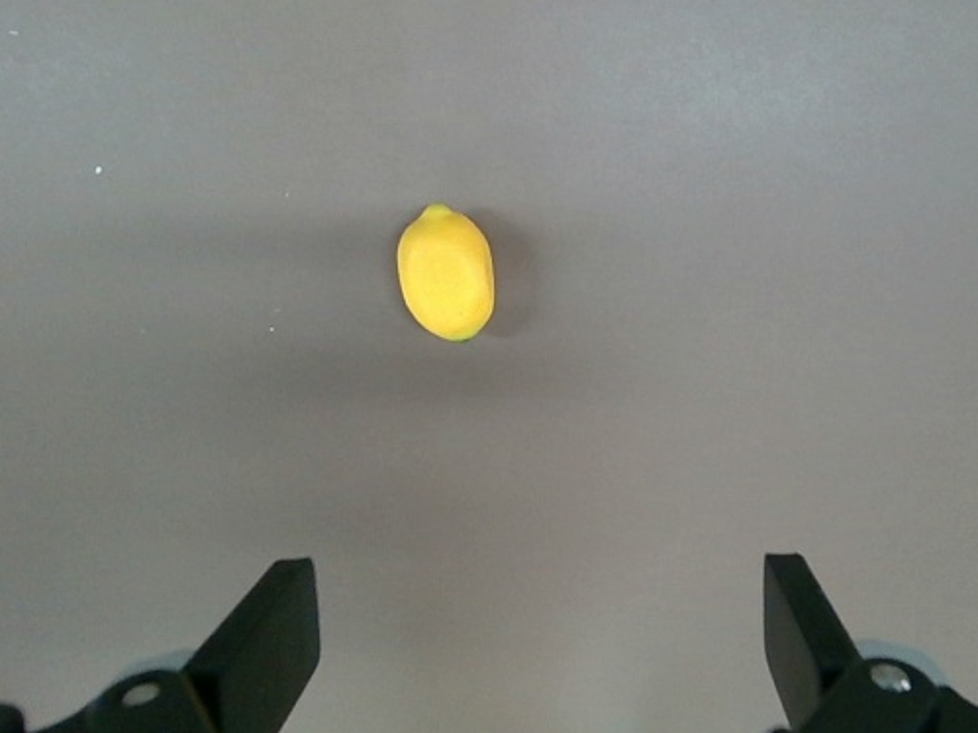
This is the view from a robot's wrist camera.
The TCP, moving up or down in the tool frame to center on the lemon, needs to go 5 cm up.
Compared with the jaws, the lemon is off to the left.
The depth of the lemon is 48 cm.
